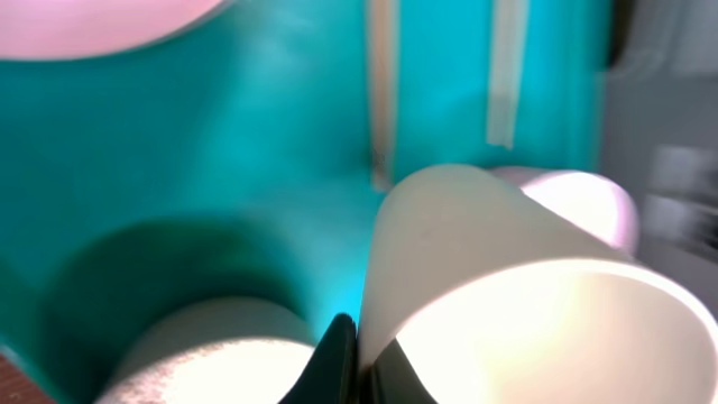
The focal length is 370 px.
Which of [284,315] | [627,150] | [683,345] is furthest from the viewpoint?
[627,150]

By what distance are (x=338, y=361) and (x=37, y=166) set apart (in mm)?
143

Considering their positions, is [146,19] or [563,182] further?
[563,182]

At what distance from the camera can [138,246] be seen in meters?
0.16

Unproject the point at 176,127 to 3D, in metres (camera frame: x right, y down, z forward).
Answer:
(-0.075, -0.031, 0.149)

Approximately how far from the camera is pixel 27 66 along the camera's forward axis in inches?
4.89

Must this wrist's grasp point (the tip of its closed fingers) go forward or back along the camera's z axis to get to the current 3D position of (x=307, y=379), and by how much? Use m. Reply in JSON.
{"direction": "back", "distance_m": 0.034}

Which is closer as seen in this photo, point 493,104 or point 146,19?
point 146,19

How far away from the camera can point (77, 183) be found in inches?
5.64

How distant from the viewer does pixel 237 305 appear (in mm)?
181

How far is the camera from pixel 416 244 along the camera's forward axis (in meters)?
0.09

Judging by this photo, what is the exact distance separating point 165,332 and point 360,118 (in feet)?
0.43

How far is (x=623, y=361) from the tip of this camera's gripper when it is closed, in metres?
0.08

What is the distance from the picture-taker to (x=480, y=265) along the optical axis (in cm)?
6.9

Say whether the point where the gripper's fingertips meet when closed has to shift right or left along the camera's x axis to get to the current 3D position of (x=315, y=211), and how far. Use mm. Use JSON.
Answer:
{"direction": "left", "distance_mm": 22}

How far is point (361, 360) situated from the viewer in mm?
72

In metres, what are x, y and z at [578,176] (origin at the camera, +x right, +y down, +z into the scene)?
(0.113, -0.014, 0.187)

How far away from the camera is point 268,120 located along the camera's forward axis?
16.1 centimetres

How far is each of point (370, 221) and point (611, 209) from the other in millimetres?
142

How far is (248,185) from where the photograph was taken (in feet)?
0.55

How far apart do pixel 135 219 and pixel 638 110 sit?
0.26 meters

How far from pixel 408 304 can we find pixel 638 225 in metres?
0.23

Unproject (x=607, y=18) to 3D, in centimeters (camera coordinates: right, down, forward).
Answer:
(13.3, -10.0, 19.4)

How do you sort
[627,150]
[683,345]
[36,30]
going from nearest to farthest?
[683,345]
[36,30]
[627,150]

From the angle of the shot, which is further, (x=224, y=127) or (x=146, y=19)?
(x=224, y=127)

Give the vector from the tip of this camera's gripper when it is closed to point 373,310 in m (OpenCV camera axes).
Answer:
(0.004, -0.010, -0.014)

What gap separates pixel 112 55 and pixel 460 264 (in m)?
0.14
